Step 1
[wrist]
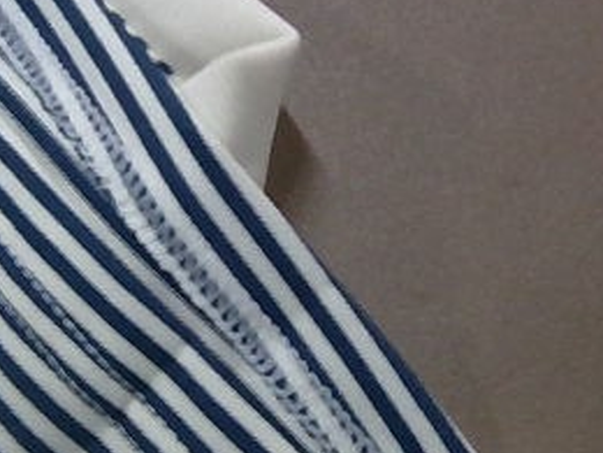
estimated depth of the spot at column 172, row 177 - 18 centimeters
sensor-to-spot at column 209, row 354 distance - 18 centimeters
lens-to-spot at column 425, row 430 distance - 17 centimeters
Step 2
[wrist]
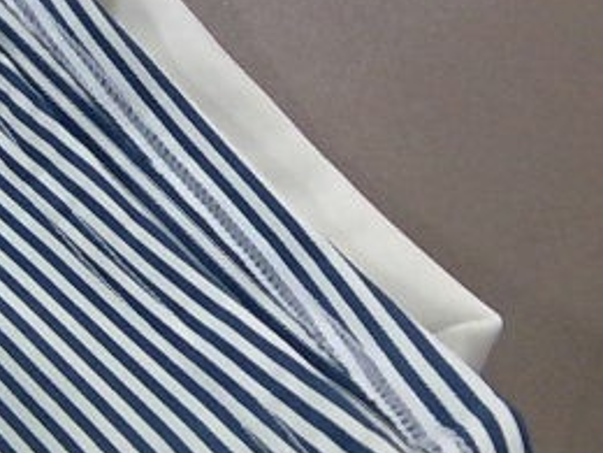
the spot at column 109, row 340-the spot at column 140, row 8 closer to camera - the spot at column 109, row 340
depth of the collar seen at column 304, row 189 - 29 centimeters
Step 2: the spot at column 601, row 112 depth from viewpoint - 31 centimeters
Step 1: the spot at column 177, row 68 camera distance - 20 centimeters
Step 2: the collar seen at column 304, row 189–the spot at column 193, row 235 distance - 4 centimeters
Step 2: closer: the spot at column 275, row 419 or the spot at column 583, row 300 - the spot at column 275, row 419
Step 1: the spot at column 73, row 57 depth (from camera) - 20 centimeters
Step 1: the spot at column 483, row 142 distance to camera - 20 centimeters
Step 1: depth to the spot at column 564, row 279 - 19 centimeters
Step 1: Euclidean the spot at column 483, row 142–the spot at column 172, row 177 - 6 centimeters
